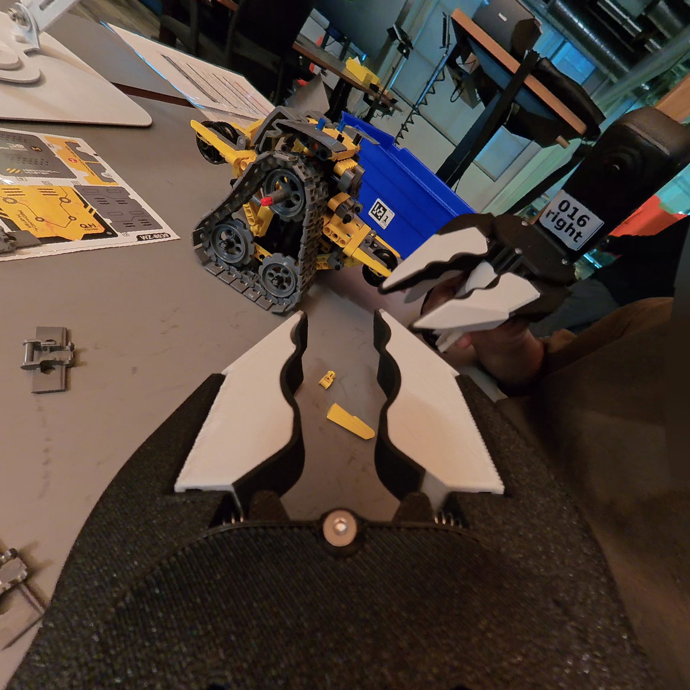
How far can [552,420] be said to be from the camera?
11.01 inches

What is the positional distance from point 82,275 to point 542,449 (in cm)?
38.5

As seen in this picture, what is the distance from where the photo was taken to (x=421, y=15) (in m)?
4.981

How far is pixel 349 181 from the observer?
0.221 metres

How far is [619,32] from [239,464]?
22.361ft

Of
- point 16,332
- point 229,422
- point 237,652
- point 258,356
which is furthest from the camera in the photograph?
point 16,332

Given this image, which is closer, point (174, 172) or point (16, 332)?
point (16, 332)

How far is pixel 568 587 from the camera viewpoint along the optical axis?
0.048 metres

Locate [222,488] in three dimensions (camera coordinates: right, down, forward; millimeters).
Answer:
(-26, 31, 62)

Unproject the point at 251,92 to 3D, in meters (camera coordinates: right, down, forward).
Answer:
(-0.197, -0.531, 0.608)

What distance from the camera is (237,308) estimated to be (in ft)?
0.756

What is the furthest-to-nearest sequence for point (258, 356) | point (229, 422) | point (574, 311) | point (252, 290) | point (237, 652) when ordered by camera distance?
1. point (574, 311)
2. point (252, 290)
3. point (258, 356)
4. point (229, 422)
5. point (237, 652)

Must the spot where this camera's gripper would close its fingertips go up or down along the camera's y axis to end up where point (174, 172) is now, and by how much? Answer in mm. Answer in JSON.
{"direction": "up", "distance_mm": 161}

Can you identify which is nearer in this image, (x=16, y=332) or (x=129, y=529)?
(x=129, y=529)

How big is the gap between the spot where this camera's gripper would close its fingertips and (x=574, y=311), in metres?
0.985

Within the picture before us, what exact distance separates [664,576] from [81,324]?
360 millimetres

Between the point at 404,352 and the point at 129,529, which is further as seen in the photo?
the point at 404,352

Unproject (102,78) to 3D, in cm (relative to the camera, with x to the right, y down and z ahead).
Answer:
(-26.6, -29.3, 31.8)

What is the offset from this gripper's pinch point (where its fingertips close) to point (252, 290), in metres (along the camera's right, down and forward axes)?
(-0.080, -0.032, 0.095)

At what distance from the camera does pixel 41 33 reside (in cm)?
27.8

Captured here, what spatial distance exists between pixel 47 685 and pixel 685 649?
0.857ft

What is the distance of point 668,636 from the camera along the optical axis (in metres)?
0.152

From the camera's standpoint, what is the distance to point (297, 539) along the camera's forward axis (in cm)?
5.0

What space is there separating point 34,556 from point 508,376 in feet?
1.355

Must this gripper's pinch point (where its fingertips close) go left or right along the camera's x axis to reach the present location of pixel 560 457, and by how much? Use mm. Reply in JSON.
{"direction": "right", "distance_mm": 187}

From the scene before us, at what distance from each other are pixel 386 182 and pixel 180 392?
1.409 ft

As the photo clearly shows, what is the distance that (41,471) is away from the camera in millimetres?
120
